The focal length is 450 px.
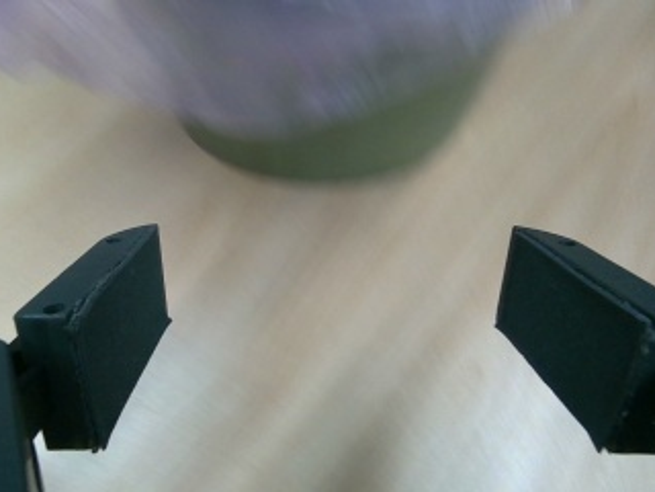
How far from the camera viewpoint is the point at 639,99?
260 mm

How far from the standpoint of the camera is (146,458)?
0.137 meters

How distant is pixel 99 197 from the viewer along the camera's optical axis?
198 mm

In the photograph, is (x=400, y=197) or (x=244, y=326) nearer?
(x=244, y=326)

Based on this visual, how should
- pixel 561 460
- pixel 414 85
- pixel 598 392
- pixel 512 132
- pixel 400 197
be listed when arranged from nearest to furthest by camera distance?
pixel 598 392 < pixel 561 460 < pixel 414 85 < pixel 400 197 < pixel 512 132

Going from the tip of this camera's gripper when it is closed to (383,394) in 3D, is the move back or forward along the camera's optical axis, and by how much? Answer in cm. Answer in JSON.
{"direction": "forward", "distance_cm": 4.1}

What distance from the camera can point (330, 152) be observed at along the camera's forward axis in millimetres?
188

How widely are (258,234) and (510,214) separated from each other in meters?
0.112

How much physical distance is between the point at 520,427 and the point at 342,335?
6.5cm

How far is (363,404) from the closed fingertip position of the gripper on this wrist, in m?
0.065

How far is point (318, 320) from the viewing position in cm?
16.8

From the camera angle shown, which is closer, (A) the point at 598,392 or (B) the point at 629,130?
(A) the point at 598,392

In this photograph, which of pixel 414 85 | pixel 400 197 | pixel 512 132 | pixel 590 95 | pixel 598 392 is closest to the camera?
pixel 598 392

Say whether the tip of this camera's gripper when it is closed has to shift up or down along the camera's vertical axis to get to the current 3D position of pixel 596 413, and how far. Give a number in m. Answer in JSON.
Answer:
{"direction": "down", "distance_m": 0.021}

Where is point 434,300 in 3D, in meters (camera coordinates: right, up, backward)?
(0.041, -0.021, -0.176)

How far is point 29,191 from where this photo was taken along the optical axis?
0.652 ft

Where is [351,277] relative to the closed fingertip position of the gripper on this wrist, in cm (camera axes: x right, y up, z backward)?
(0.7, -1.1, -6.7)

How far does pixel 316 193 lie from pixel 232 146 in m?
0.045

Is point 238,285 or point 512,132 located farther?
point 512,132

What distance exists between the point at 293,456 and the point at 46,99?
0.232 meters

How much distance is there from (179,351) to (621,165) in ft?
0.731

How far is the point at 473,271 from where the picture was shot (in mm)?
184

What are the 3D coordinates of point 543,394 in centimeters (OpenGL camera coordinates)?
(7.3, -5.1, -15.6)

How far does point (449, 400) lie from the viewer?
15.3 cm

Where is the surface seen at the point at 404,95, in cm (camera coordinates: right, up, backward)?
(2.8, 5.6, -16.8)

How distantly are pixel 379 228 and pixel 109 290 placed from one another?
0.445 ft

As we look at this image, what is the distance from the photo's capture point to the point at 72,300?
68 mm
